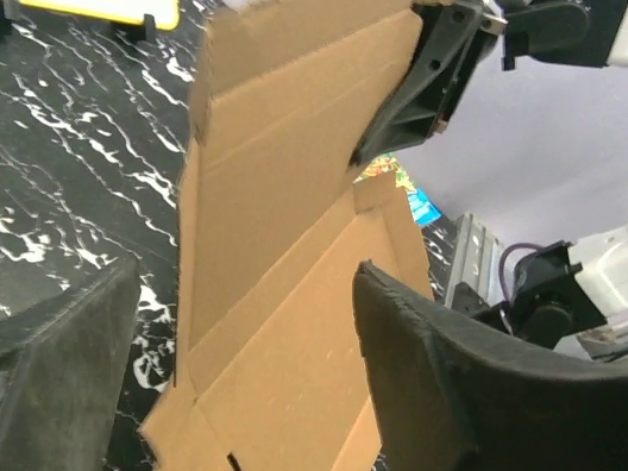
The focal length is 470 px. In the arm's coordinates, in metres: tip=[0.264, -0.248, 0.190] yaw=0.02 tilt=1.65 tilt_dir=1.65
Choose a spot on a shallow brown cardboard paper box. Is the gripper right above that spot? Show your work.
Shallow brown cardboard paper box: pixel (265, 410)
Spot straight below the gripper: (70, 441)
Gap right in the image ≈ 0.094 m
Gap up in the image ≈ 0.021 m
Image right, in the arm's axes = (cos(yaw), sin(yaw)) = (cos(0.02), sin(0.02)) = (1.000, 0.020)
Image up, in the arm's axes = (-sin(yaw), cos(yaw)) = (-0.020, 1.000)
Move = gap right * image right + gap up * image up = 0.094 * (1.000, 0.020) + 0.021 * (-0.020, 1.000) = (0.094, 0.023) m
Target = tip + move = (0.264, -0.248) + (0.094, 0.023) = (0.358, -0.225) m
Distance to move = sqrt(0.094^2 + 0.023^2) = 0.097 m
Lined up (within 0.02 m)? 0.097 >= 0.02, so no
